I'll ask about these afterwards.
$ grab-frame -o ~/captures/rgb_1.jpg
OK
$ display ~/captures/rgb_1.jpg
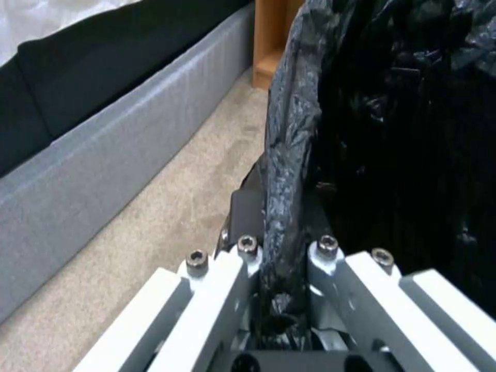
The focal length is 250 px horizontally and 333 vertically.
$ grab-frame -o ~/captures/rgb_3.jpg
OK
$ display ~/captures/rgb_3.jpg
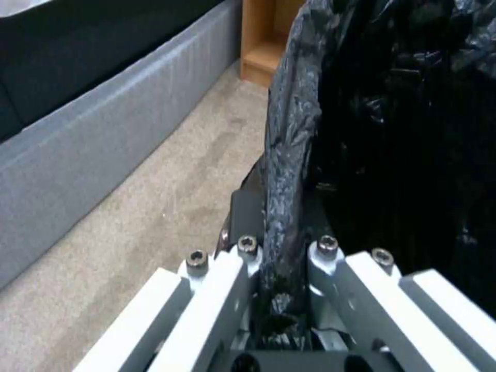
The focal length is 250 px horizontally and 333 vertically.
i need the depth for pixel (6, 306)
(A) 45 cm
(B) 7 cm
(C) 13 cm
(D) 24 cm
A
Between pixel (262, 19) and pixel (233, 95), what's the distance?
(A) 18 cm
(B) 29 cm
B
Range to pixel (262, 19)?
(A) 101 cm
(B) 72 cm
A
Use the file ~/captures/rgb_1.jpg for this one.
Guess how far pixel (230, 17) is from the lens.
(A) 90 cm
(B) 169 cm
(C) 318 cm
A
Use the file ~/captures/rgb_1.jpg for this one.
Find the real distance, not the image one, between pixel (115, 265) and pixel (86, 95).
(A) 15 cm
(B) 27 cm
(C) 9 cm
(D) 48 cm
B
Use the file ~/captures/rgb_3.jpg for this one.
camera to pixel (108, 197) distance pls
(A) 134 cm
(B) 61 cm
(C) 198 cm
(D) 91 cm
B
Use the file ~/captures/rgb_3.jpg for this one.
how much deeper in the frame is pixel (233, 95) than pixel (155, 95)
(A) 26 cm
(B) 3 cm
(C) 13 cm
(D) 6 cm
A
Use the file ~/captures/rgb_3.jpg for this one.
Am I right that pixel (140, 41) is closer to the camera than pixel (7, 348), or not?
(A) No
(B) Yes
A
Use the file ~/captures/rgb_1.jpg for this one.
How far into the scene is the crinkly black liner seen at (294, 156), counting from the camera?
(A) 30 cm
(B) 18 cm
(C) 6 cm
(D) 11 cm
D
